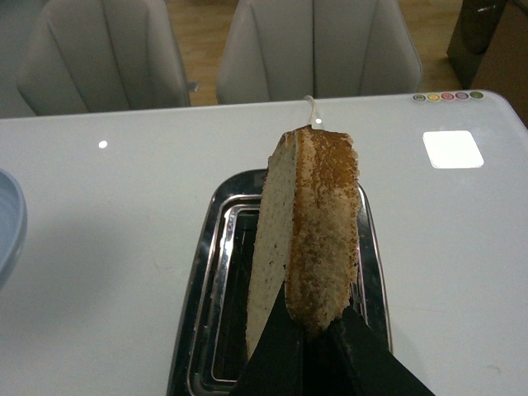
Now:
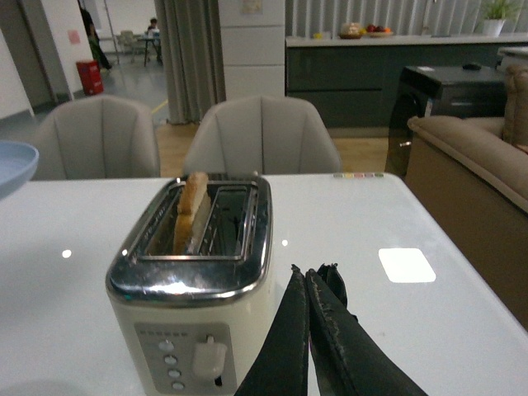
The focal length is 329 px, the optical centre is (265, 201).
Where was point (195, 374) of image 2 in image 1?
out of view
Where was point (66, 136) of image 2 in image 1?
[67, 45]
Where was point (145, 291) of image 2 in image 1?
out of view
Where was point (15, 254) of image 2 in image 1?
[44, 229]
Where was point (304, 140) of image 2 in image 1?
[371, 38]
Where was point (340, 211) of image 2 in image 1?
[426, 160]
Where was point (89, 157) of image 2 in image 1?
[100, 71]
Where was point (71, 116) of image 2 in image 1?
[66, 17]
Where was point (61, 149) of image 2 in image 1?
[65, 62]
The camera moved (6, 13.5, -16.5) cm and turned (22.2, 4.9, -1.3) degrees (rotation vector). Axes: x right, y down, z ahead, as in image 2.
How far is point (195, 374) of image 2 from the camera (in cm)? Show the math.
Same point in image 1: out of view, so can't triangulate
Estimated depth ~ 26.0 cm
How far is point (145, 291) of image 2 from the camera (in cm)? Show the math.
Same point in image 1: out of view, so can't triangulate
Estimated depth ~ 27.4 cm
